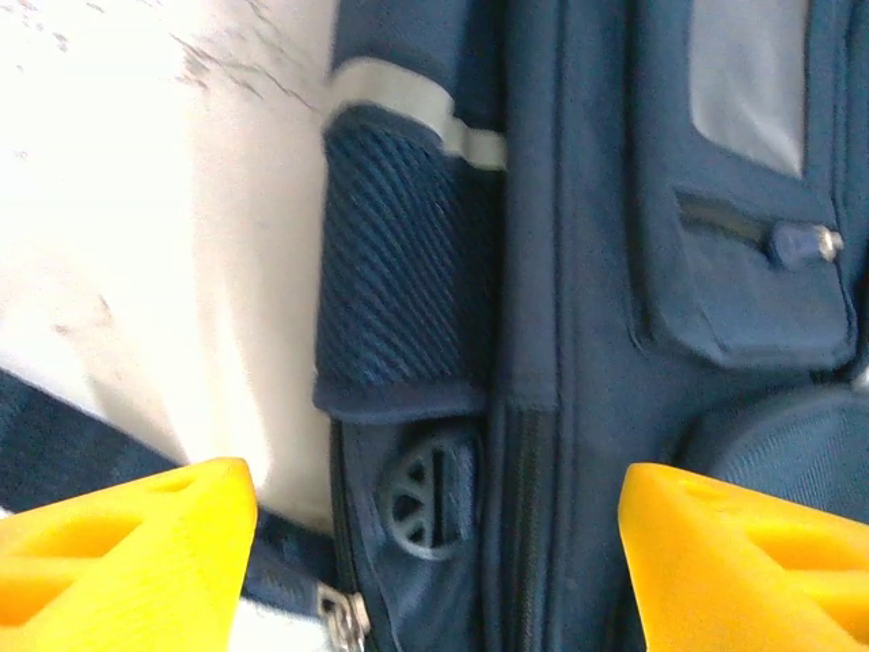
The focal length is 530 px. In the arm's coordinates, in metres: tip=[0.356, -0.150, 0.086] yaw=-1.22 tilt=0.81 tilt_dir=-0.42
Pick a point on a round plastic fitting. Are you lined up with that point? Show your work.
Round plastic fitting: at (428, 496)
Where the gripper would land, going straight down: (344, 452)
Error right in the picture ~ 0.019 m
Error up in the picture ~ -0.011 m
Picture right, in the arm's axes = (cos(yaw), sin(yaw)) = (cos(-1.22), sin(-1.22)) = (0.344, -0.939)
Picture up, in the arm's axes = (-sin(yaw), cos(yaw)) = (0.939, 0.344)
Move = error right * picture right + error up * picture up = 0.019 * (0.344, -0.939) + (-0.011) * (0.939, 0.344) = (-0.004, -0.022) m
Goal = tip + move = (0.356, -0.150) + (-0.004, -0.022) = (0.352, -0.172) m
Length of the move = sqrt((-0.004)**2 + (-0.022)**2) = 0.022 m
Lined up (within 0.02 m)? 0.022 >= 0.02, so no
